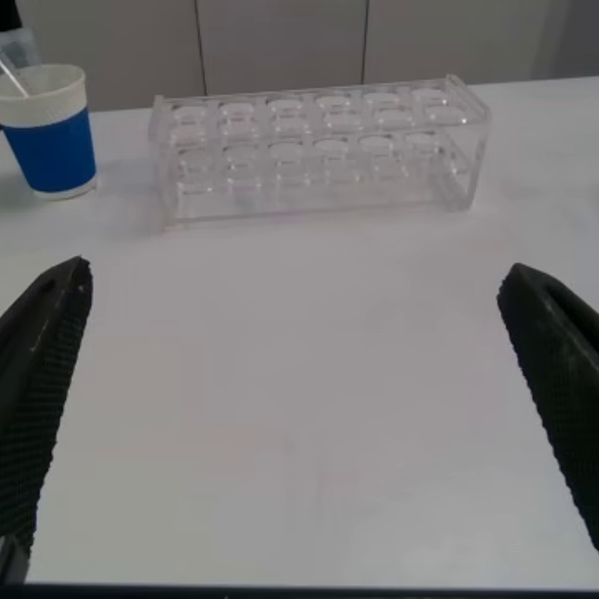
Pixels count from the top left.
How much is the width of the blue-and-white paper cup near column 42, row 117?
0.062 meters
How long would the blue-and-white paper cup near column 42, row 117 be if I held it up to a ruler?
0.105 meters
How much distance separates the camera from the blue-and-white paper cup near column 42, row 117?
0.404 meters
